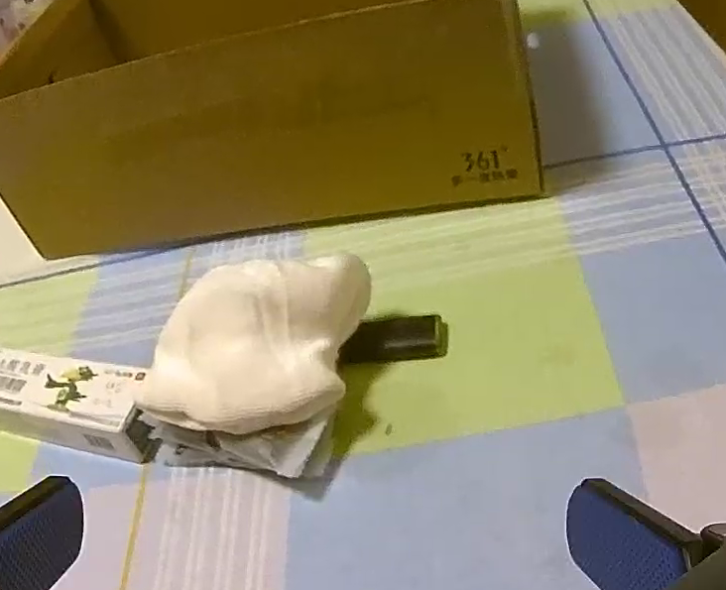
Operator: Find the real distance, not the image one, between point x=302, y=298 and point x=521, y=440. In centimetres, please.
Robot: 11.2
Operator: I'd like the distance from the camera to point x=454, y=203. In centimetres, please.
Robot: 41.9
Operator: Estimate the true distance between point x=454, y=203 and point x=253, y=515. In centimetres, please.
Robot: 20.8
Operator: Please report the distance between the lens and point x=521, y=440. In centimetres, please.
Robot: 30.9
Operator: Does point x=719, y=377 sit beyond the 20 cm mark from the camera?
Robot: yes
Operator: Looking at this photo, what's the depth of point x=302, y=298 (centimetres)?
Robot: 32.0
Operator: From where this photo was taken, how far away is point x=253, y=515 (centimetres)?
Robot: 31.3
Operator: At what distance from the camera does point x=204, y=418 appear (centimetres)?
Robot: 30.4
